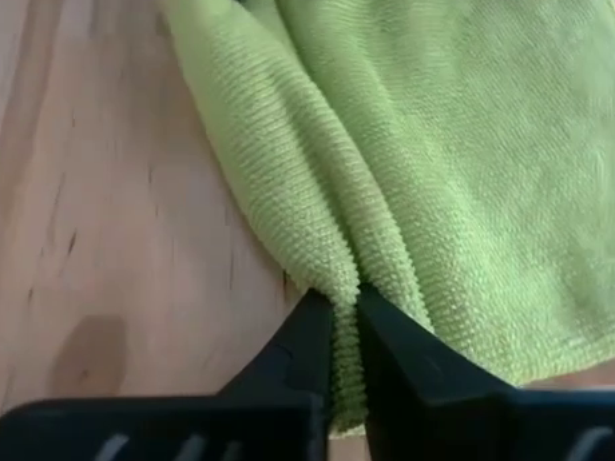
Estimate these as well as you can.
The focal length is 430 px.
1. In this picture, how far from the camera is the spot at pixel 357,365?
approximately 8.8 centimetres
2. how about the spot at pixel 202,191, is it farther than 19 centimetres from the camera
no
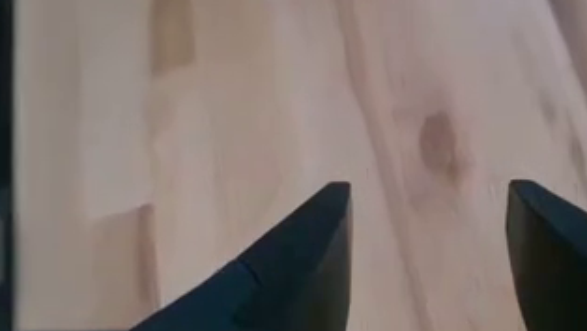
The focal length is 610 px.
3. In this picture, how far from the camera is the spot at pixel 412,240?
approximately 26.5 centimetres
4. how about the spot at pixel 535,242, is it farther than 4 centimetres from the camera
yes
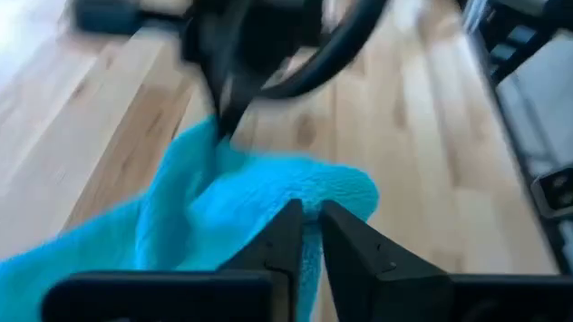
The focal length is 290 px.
5. In this picture, how far from the camera is the spot at pixel 115,236?
approximately 18.1 centimetres
6. how about the spot at pixel 64,258, is it farther than 40 centimetres from the camera
no
